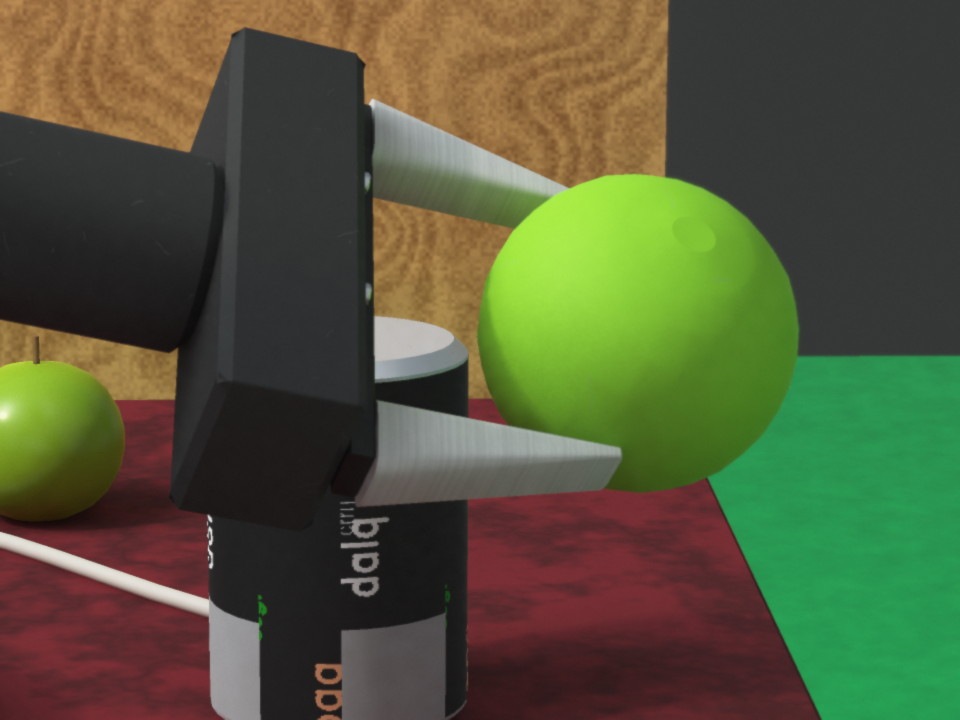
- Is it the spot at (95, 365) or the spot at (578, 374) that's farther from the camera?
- Between the spot at (95, 365) and the spot at (578, 374), the more distant from the lens is the spot at (95, 365).
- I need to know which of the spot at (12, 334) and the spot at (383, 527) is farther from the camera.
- Depth comparison of the spot at (12, 334) and the spot at (383, 527): the farther is the spot at (12, 334).
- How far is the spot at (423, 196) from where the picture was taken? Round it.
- The distance from the camera to the spot at (423, 196) is 63 centimeters.
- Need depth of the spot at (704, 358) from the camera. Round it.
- In camera coordinates, the spot at (704, 358) has a depth of 58 centimeters.
